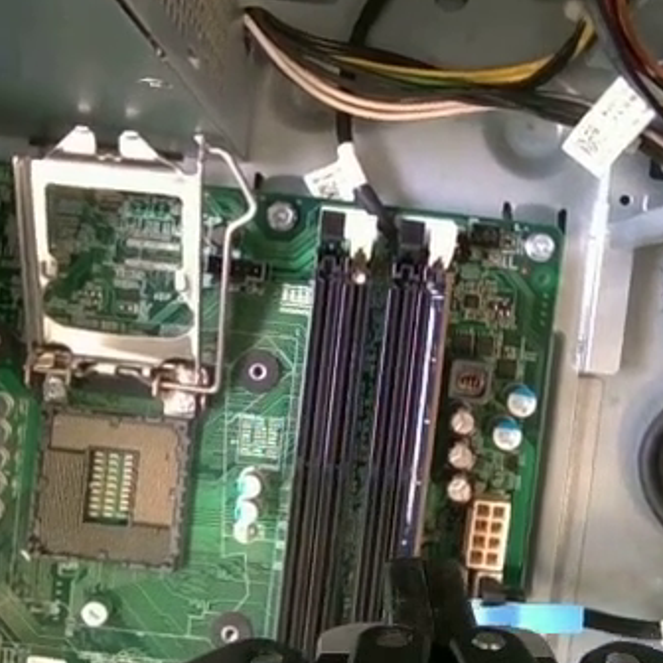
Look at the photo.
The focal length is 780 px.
**Question:** If this picture were projected onto a translucent screen, which side would the motherboard @ [95, 417] be on for someone watching from behind it: right or left?
**Answer:** right

**Question:** Suppose you stand behind the camera facing the same way. Which shoulder, right or left, is the chip socket @ [113, 472] closer to?
**Answer:** left

